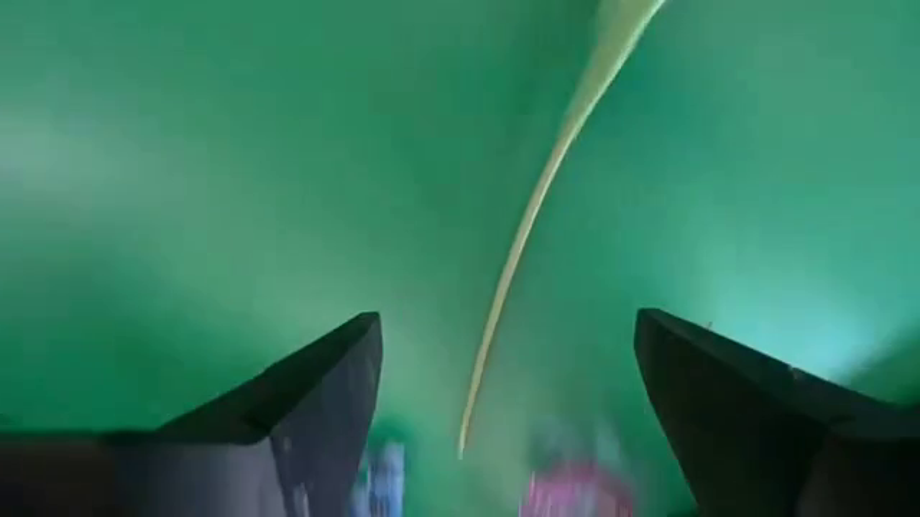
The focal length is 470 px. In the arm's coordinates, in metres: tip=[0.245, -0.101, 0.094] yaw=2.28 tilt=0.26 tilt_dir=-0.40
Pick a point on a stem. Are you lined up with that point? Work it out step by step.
Stem: at (525, 230)
Going straight down, the gripper lands at: (538, 194)
Gap right in the image ~ -0.004 m
Gap up in the image ~ -0.017 m
Image right, in the arm's axes = (cos(yaw), sin(yaw)) = (cos(2.28), sin(2.28)) = (-0.651, 0.759)
Image up, in the arm's axes = (-sin(yaw), cos(yaw)) = (-0.759, -0.651)
Move = gap right * image right + gap up * image up = -0.004 * (-0.651, 0.759) + (-0.017) * (-0.759, -0.651) = (0.016, 0.008) m
Goal = tip + move = (0.245, -0.101) + (0.016, 0.008) = (0.261, -0.093) m
Length of the move = sqrt(0.016**2 + 0.008**2) = 0.018 m
Lined up (within 0.02 m)? 0.018 < 0.02, so yes
